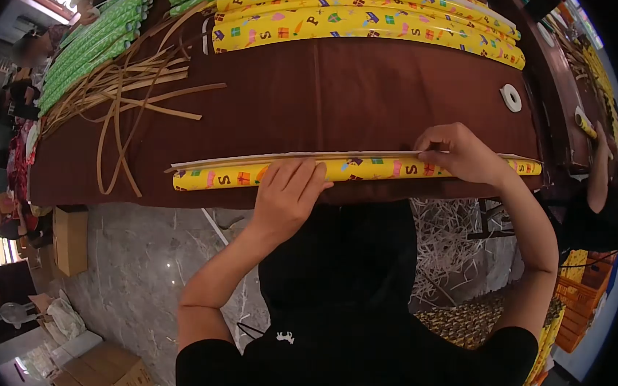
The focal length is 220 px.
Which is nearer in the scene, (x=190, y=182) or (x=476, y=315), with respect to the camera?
(x=190, y=182)

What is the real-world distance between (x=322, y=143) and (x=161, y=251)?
130.6 cm

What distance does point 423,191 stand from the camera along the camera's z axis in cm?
32.1

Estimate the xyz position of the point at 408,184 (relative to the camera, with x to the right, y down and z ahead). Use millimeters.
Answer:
(150, -13, 313)

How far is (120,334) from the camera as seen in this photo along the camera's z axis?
1.20 meters

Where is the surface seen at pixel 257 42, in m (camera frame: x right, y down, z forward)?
(-0.081, -0.250, 0.301)

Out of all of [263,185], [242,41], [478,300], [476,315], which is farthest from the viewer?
[478,300]

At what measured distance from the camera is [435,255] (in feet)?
3.33

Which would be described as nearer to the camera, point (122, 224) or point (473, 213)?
point (473, 213)

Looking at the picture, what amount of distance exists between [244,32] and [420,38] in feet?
1.00

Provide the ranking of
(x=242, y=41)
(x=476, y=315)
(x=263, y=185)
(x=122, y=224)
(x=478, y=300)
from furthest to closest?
1. (x=122, y=224)
2. (x=478, y=300)
3. (x=476, y=315)
4. (x=242, y=41)
5. (x=263, y=185)

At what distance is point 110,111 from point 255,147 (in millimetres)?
361

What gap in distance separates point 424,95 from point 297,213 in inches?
11.30

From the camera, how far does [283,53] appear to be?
0.32 meters

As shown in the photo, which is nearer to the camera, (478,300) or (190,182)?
(190,182)

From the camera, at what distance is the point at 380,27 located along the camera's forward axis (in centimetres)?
28.7

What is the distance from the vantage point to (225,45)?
0.30m

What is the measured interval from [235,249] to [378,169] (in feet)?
0.74

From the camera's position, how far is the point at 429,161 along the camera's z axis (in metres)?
0.27

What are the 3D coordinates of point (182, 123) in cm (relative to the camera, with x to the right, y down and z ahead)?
(-21.3, -12.0, 32.3)

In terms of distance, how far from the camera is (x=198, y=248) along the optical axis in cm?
114.0

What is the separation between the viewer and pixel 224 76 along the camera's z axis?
0.32 metres

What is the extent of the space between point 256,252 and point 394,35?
1.368ft
